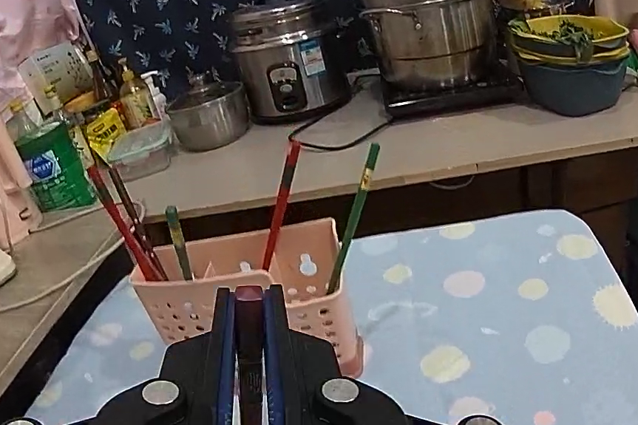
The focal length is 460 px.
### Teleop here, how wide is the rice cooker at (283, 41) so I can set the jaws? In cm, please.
Around 22.3 cm.

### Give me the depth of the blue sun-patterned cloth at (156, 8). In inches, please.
Around 48.5 in.

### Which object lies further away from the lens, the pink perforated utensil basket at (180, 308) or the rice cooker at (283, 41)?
The rice cooker.

